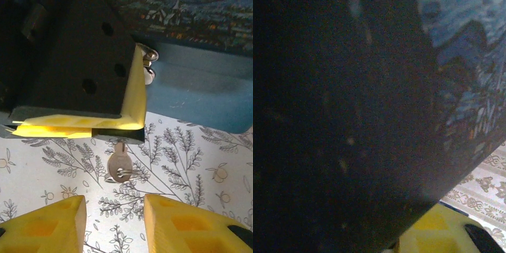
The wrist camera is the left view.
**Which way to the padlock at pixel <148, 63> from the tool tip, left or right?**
Looks like right.

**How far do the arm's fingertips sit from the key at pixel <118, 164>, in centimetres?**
It measures 2.2 cm.

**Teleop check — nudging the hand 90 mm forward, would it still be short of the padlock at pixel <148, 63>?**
No.

